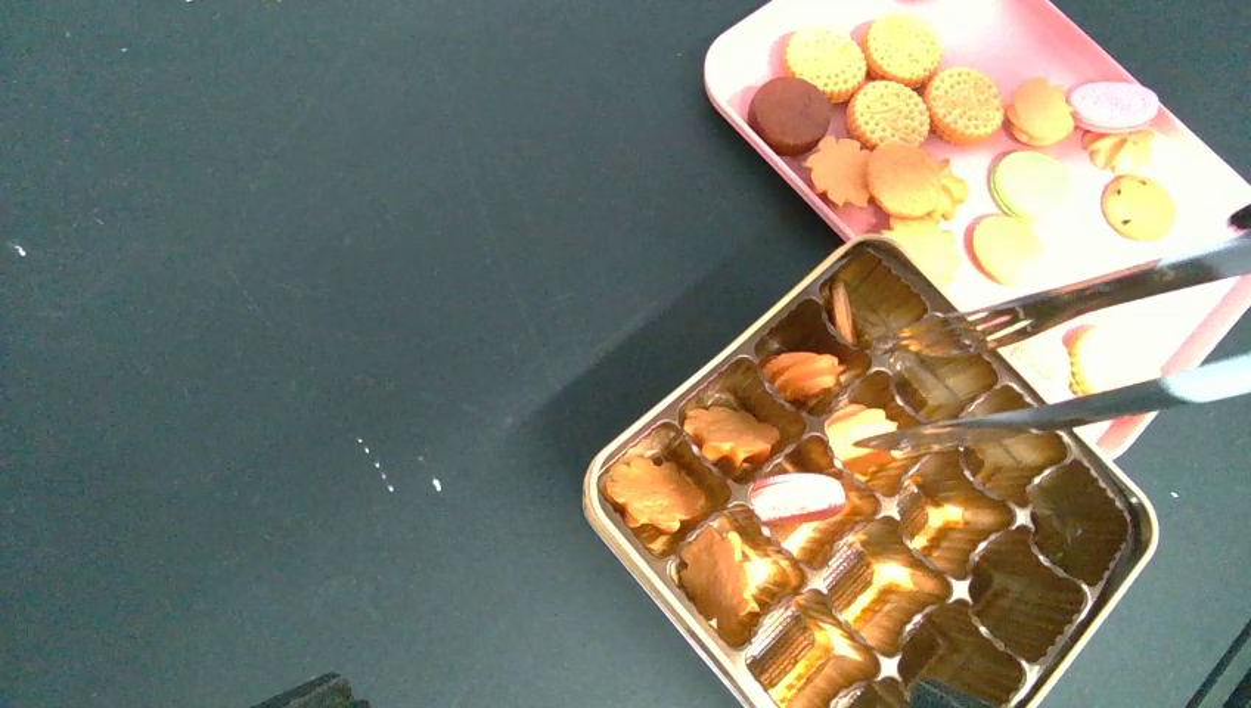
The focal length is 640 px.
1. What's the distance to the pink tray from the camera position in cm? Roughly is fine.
39
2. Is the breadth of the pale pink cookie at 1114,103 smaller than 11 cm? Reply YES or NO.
YES
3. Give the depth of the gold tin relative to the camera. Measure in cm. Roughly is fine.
27
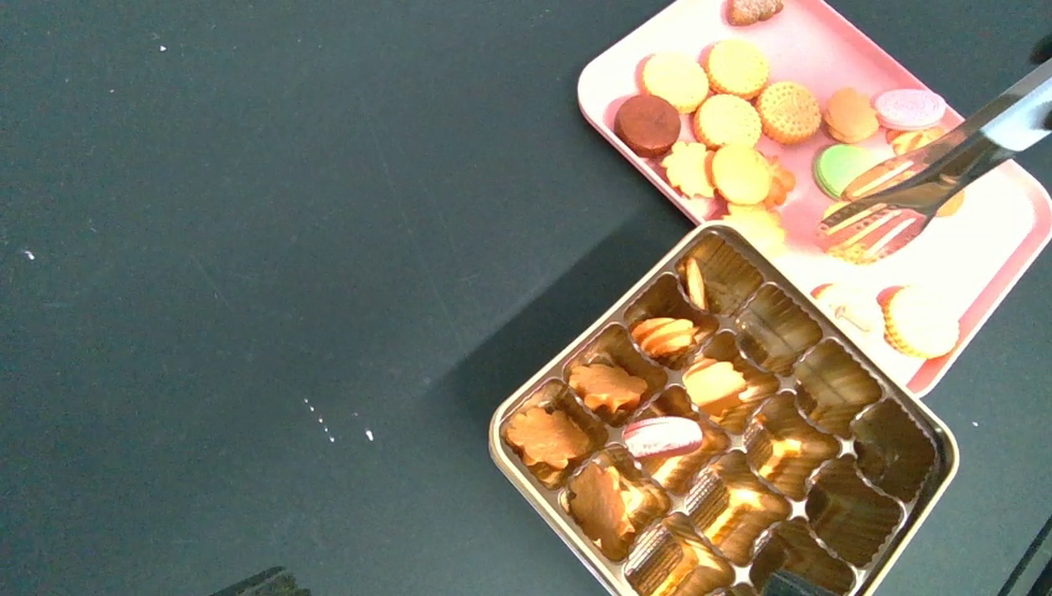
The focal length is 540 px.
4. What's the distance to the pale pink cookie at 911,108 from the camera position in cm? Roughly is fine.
39
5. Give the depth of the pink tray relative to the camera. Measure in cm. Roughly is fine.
37
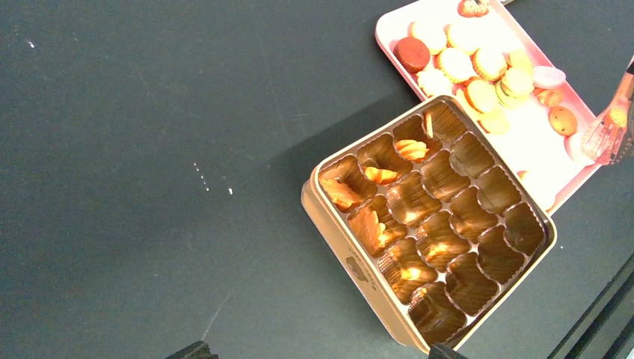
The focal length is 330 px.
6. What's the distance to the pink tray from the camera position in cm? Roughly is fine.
40
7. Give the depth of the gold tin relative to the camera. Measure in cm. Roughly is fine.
31
